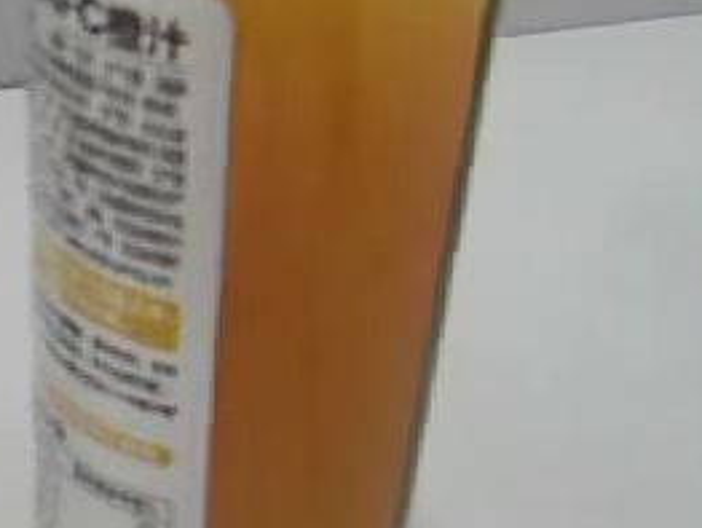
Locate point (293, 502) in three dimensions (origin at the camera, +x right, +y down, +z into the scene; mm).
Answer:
(-7, 30, 164)

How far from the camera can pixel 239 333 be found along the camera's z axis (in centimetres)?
15.0

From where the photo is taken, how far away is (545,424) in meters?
0.274

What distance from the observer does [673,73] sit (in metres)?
0.468

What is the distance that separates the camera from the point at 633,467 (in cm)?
26.6

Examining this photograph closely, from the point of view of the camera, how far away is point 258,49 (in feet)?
0.439

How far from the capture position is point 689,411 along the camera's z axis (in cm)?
28.8

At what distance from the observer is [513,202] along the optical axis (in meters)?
0.361

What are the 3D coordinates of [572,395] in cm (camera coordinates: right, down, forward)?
(4.8, 2.9, 28.5)

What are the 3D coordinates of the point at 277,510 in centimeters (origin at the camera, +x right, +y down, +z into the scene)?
(-0.9, 3.1, 16.4)

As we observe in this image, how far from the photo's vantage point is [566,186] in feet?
1.233

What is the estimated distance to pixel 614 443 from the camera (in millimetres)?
272
